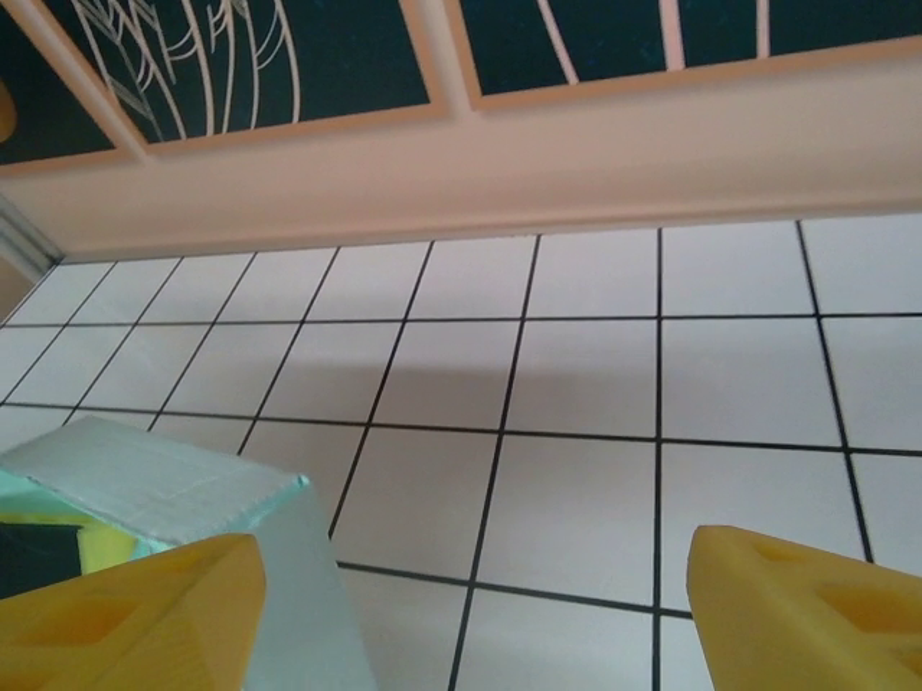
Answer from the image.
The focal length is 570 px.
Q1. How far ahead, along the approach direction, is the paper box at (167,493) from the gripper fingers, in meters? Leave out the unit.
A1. 0.064

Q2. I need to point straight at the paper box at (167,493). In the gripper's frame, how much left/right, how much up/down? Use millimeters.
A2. left by 90 / down by 41

